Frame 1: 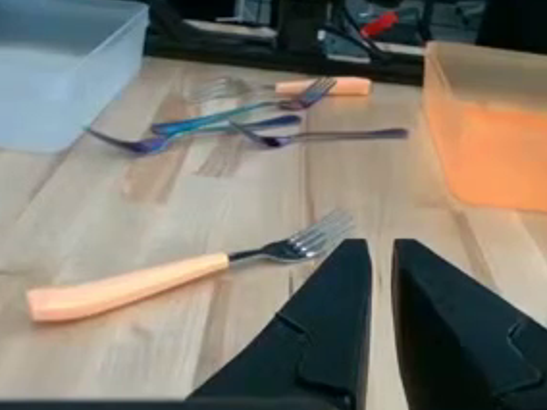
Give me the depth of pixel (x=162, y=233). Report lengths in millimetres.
379
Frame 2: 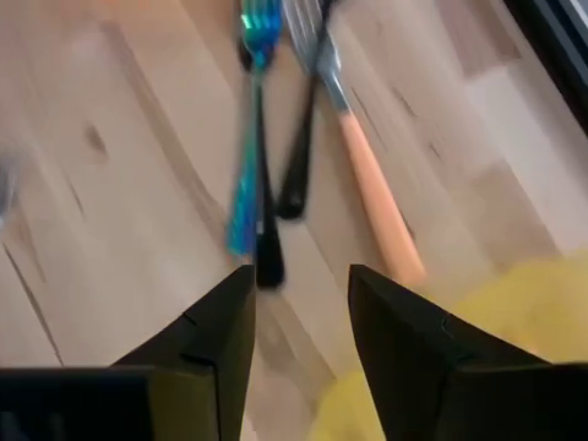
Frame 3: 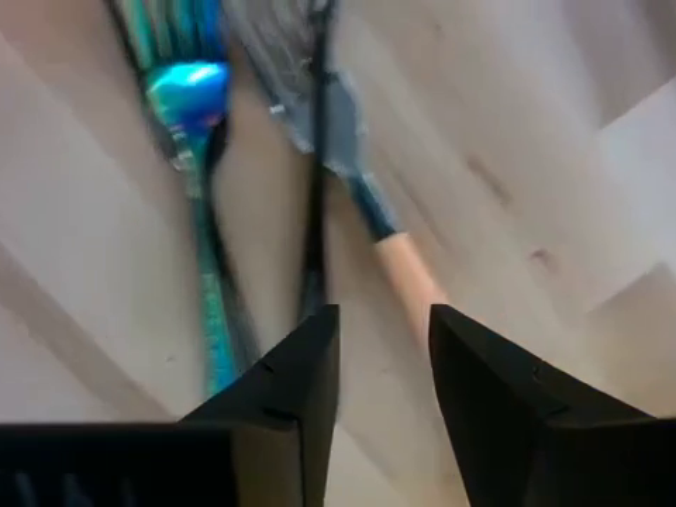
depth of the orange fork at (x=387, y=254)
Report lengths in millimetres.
157
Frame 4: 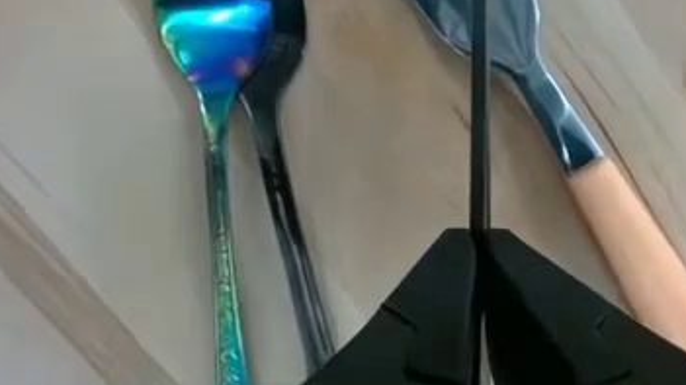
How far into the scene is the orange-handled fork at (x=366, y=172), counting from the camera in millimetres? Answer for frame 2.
252
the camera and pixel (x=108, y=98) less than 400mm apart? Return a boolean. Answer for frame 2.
true
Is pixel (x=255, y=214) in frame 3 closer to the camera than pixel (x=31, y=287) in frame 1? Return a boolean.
true
